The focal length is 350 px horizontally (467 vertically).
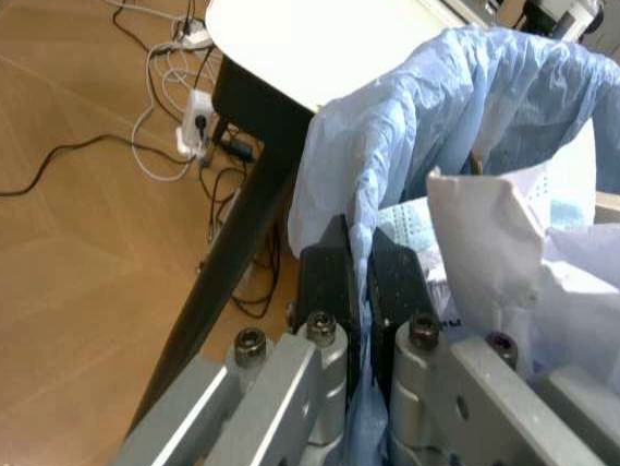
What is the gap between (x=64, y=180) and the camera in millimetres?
952

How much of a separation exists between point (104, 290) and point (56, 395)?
0.670ft

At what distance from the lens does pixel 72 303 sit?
2.695 feet

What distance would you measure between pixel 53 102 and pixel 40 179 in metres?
0.232

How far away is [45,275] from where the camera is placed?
821mm

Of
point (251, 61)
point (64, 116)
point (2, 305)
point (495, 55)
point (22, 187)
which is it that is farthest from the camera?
point (64, 116)

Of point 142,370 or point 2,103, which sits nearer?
point 142,370

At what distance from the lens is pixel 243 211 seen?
384mm

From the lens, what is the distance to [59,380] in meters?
0.738

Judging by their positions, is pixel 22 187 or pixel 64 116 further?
pixel 64 116

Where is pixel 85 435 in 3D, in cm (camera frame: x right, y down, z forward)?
(-45.2, 30.7, 71.1)

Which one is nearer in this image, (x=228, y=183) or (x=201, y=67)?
(x=228, y=183)

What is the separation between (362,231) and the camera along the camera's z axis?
0.120 m

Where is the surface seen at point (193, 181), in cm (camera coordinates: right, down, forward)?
(-38.1, -12.4, 116.2)

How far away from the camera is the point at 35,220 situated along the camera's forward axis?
0.868 meters

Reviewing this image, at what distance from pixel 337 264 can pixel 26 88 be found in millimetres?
1266

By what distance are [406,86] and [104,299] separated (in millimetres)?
901

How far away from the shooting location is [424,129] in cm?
17.1

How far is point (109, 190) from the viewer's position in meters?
1.003

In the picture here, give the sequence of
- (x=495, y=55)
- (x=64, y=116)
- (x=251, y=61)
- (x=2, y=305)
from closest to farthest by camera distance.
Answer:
(x=495, y=55) → (x=251, y=61) → (x=2, y=305) → (x=64, y=116)

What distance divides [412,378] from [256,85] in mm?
206

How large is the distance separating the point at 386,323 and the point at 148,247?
1.001m

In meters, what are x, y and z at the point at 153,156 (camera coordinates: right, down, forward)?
(-0.497, -0.180, 1.129)
